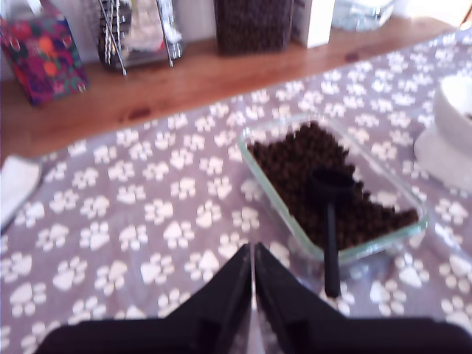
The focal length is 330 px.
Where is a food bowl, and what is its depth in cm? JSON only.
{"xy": [443, 147], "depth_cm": 39.3}
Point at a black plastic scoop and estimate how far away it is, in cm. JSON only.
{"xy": [332, 187], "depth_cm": 30.8}
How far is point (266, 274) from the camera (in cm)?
10.3
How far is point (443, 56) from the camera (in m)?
0.622
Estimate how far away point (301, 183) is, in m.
0.356
